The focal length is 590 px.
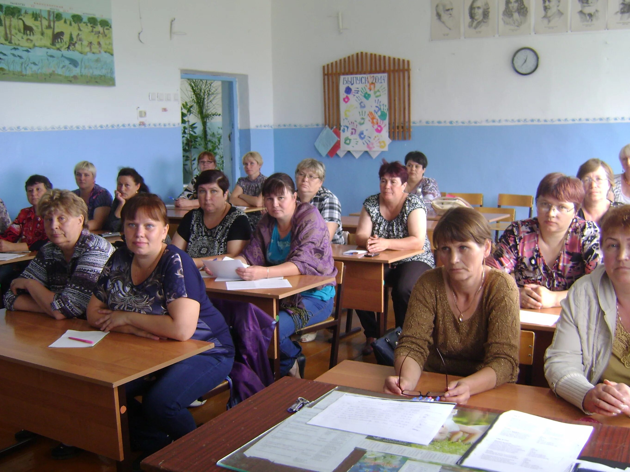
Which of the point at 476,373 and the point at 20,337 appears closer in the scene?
the point at 476,373

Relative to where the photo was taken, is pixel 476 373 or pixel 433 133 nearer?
pixel 476 373

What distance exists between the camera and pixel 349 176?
310 inches

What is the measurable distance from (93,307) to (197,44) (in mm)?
5403

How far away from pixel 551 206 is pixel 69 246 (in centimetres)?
223

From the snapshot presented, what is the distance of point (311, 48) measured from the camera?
797 centimetres

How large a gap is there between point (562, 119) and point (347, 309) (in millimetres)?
3729

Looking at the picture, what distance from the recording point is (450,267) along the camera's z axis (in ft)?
6.32

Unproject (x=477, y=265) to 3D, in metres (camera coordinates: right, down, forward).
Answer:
(0.53, 0.10, 1.93)

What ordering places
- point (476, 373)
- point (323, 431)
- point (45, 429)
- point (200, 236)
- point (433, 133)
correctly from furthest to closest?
point (433, 133) → point (200, 236) → point (45, 429) → point (476, 373) → point (323, 431)

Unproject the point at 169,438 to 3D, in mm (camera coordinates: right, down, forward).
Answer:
(-628, 874, 2576)

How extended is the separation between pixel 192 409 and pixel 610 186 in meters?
3.30

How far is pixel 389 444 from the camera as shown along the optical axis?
1.24m

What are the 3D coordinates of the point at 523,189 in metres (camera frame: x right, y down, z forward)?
(2.40, -0.53, 6.80)

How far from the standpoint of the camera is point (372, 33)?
7.46m

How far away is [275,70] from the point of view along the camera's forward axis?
827cm

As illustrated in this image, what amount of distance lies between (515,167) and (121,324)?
5.54 metres

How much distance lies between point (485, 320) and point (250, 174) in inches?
211

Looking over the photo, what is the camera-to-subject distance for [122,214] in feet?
7.99

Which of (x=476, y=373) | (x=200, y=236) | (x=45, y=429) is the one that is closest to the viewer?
(x=476, y=373)

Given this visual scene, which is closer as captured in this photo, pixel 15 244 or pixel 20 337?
pixel 20 337

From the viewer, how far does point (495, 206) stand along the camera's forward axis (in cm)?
711

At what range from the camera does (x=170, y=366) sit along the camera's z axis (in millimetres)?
2323
